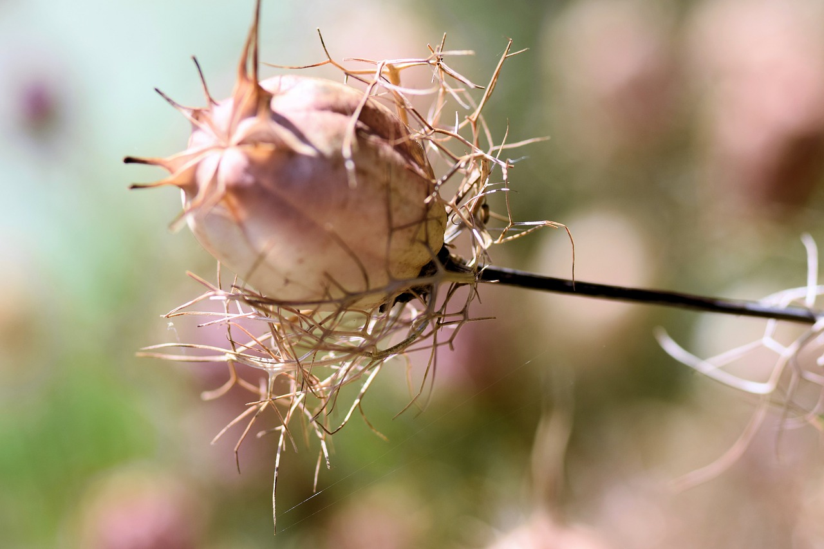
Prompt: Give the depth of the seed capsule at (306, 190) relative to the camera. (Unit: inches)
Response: Around 3.0 inches

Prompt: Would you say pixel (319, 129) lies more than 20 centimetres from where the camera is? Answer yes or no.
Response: No

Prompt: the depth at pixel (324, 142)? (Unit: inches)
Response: Around 3.0 inches

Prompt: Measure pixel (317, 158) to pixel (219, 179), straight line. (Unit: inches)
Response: Around 0.4 inches

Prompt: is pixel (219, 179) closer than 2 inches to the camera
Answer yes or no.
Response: No

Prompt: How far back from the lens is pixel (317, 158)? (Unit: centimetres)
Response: Around 7.6 centimetres

